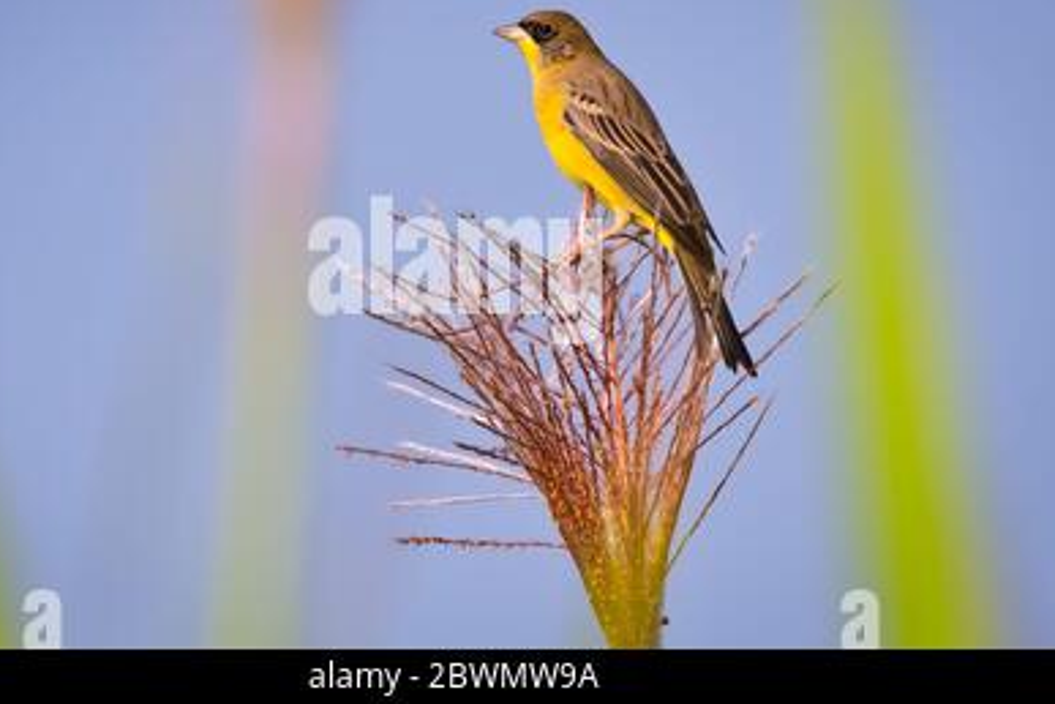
### In this image, which is closer: the surface at 576,339 or the perched songbird @ 622,159?
The surface at 576,339 is the nearer one.

### Depth check: is the surface at 620,121 in front of the surface at 625,585 from the camera's point of view?
no

### Estimate, in the real 3D scene, the distance from the surface at 625,585 to the perched songbird @ 622,159. Roughly is fine.
~28 cm

### Can you tell how far the surface at 609,500 is from the camera? Roughly is fine.
Roughly 52 cm from the viewpoint.

### Measure the surface at 609,500 to the surface at 620,121, straight line. Roughly is fine.
29 cm

